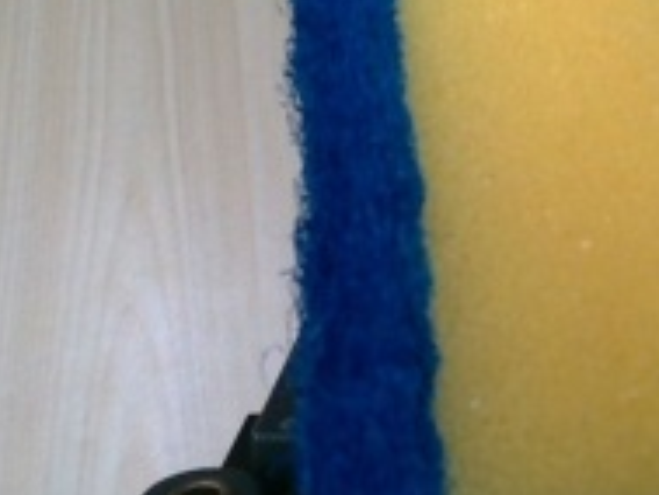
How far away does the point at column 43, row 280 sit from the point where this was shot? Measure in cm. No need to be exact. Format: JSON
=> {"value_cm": 24}
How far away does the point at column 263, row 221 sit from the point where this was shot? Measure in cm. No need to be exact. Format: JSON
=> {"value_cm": 23}
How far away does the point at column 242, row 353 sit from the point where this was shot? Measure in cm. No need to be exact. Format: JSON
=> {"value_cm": 21}
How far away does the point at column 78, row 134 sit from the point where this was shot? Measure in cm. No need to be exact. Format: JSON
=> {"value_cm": 26}
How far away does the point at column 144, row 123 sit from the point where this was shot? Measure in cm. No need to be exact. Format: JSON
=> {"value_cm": 26}
